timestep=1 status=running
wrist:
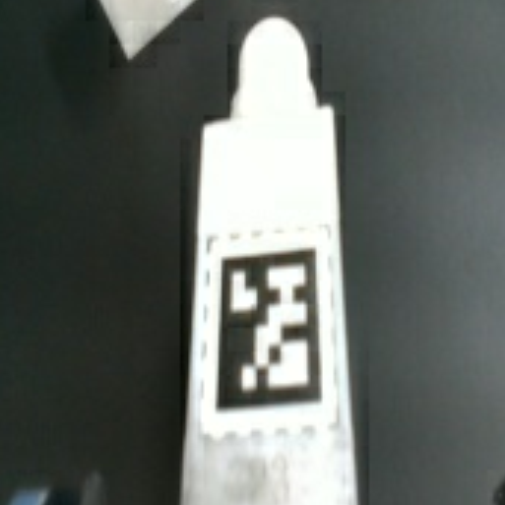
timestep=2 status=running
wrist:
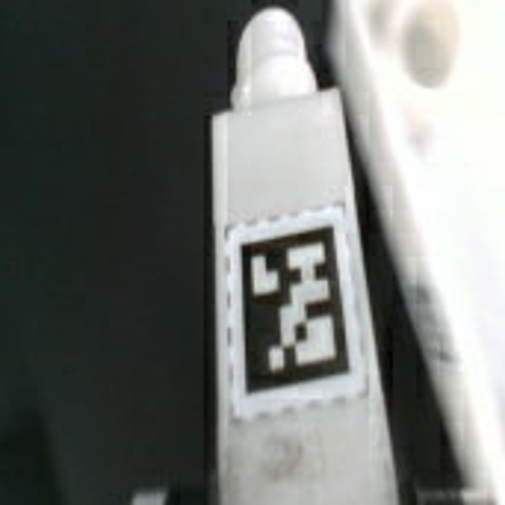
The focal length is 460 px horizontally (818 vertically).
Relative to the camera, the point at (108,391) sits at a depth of 20.1 centimetres.
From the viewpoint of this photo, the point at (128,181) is 21.1 centimetres away.
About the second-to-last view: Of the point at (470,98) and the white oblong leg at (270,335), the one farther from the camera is the point at (470,98).
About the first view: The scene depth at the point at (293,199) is 9.5 centimetres.
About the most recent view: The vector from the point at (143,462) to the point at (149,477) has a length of 0.4 centimetres.
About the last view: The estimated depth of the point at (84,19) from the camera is 22.2 centimetres.
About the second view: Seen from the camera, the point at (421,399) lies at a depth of 18.6 centimetres.
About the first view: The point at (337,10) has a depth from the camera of 16.3 centimetres.
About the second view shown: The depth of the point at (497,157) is 19.2 centimetres.
